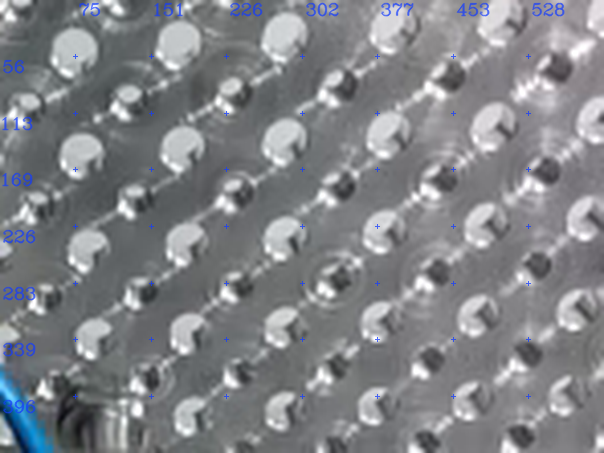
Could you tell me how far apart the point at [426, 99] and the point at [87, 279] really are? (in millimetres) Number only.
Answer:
75
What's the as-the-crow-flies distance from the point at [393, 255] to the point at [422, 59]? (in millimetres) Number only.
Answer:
40
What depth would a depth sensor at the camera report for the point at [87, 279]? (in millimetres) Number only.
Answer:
251
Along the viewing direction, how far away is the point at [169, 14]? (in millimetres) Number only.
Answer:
236
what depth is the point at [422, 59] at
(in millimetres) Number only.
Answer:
246
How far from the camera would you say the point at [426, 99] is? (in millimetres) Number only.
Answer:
249
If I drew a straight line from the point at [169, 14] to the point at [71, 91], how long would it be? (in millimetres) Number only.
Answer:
24
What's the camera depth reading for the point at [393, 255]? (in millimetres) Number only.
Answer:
260
